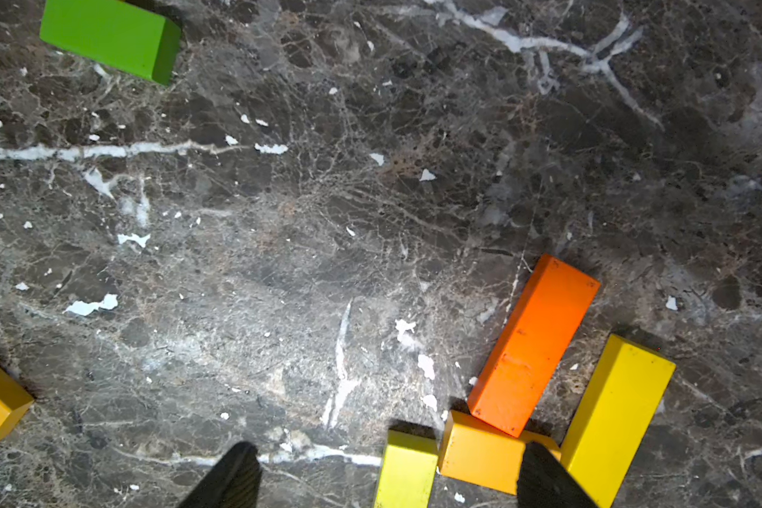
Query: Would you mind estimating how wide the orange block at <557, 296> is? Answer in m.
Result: 0.032m wide.
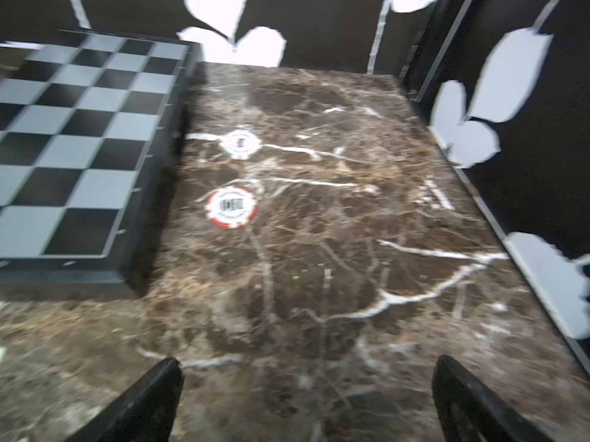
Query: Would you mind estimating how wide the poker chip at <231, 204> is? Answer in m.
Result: 0.040m wide.
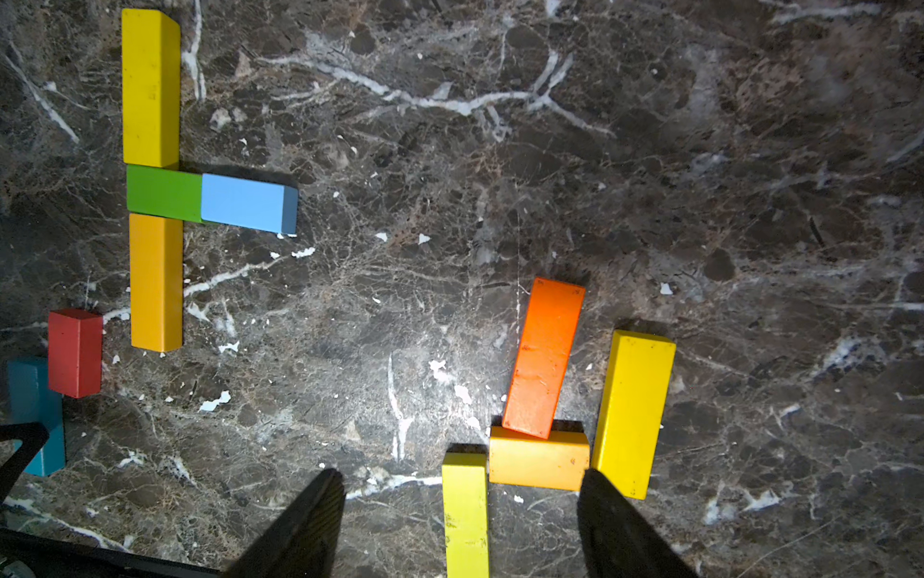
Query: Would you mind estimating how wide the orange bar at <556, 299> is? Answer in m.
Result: 0.029m wide.
